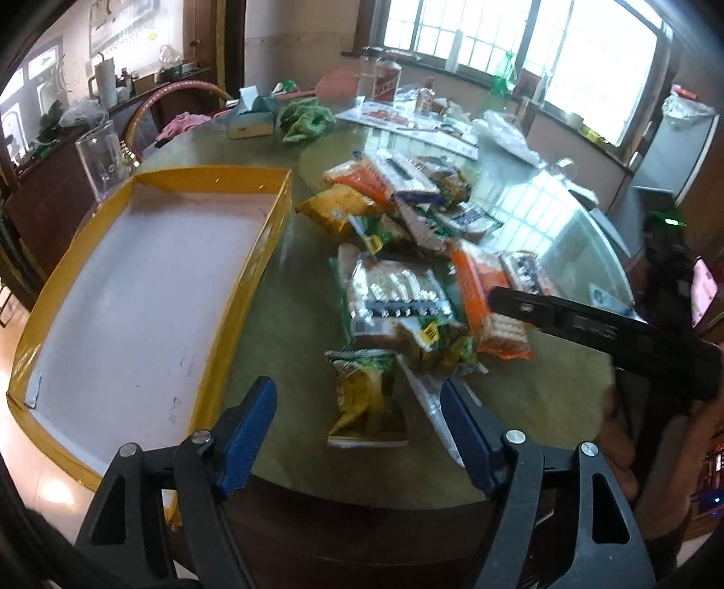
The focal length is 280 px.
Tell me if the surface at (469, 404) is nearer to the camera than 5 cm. no
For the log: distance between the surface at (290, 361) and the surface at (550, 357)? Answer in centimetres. approx. 27.7 cm
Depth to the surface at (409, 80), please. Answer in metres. approx. 1.202 m
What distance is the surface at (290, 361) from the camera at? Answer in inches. approx. 8.8 in
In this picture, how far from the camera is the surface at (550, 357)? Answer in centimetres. approx. 25.9 cm
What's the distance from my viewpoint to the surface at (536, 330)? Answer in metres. approx. 0.279 m
